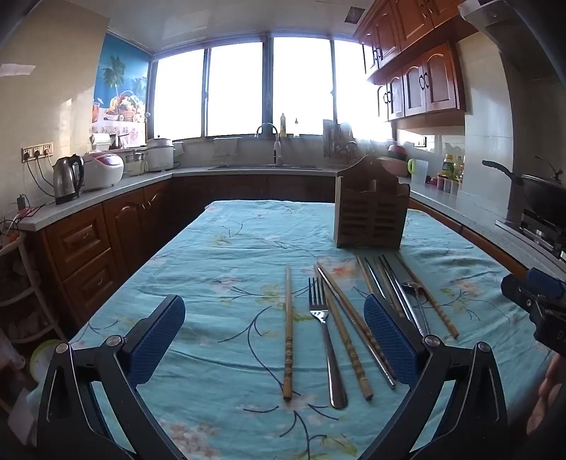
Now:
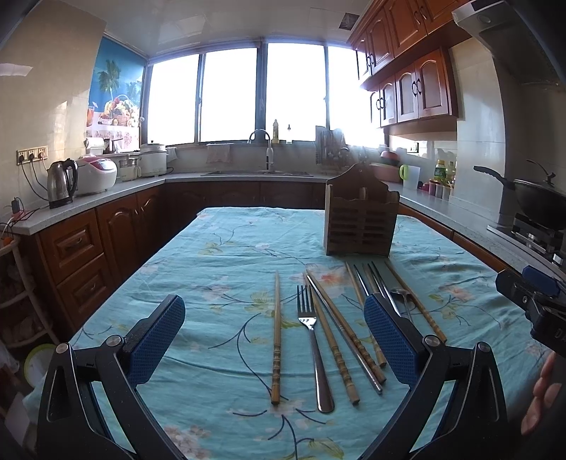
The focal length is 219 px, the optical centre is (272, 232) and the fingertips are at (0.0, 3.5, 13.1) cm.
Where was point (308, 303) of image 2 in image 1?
[320, 296]
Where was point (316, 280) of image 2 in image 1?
[327, 273]
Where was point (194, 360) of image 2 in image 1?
[203, 354]
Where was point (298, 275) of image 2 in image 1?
[309, 267]
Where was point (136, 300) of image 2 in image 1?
[144, 293]
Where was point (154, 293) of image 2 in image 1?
[162, 286]
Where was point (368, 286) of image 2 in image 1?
[379, 279]
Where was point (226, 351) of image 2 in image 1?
[237, 345]
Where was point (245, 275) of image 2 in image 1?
[256, 268]
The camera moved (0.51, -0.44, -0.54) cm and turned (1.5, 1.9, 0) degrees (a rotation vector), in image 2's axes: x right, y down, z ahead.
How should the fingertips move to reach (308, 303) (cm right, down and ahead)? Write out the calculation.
In image 1: (320, 296)
Lens distortion: small
Without the rotation = (320, 296) rotated by (-1.5, -1.9, 0) degrees = (313, 302)
Shift in x = 313 - 308 = 5 px, too small to triangulate
Estimated depth ≈ 27.9 cm
Right of the camera ≈ 4.8 cm
Down from the camera ≈ 9.5 cm
Offset = (right, down, depth) - fingertips = (4.8, 9.5, 27.9) - (0.0, 3.5, 13.1) = (4.8, 6.0, 14.8) cm
Would the fingertips close on that exact spot? no
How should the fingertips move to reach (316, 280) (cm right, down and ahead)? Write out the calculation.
In image 1: (327, 273)
Lens distortion: small
Without the rotation = (327, 273) rotated by (-1.5, -1.9, 0) degrees = (320, 279)
Shift in x = 320 - 316 = 4 px, too small to triangulate
Estimated depth ≈ 33.2 cm
Right of the camera ≈ 6.8 cm
Down from the camera ≈ 7.6 cm
Offset = (right, down, depth) - fingertips = (6.8, 7.6, 33.2) - (0.0, 3.5, 13.1) = (6.8, 4.1, 20.1) cm
Would the fingertips close on that exact spot? no
